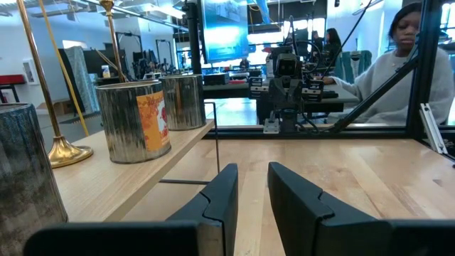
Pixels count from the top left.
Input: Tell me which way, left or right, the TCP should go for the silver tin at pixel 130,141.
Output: Confirmed: left.
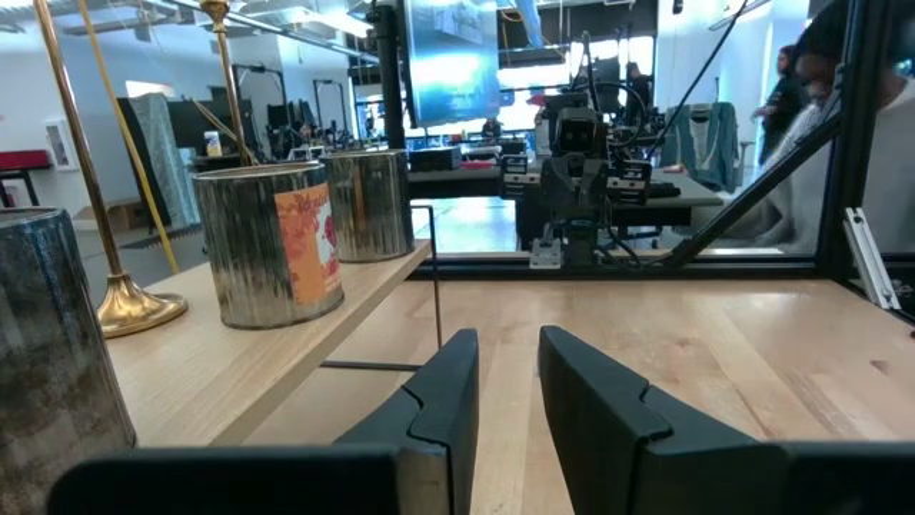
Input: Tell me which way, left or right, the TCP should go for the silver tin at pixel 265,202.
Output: Confirmed: left.
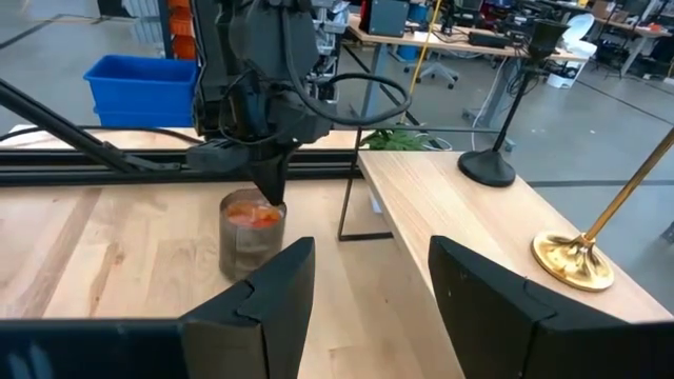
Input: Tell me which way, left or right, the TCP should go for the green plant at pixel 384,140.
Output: Confirmed: right.
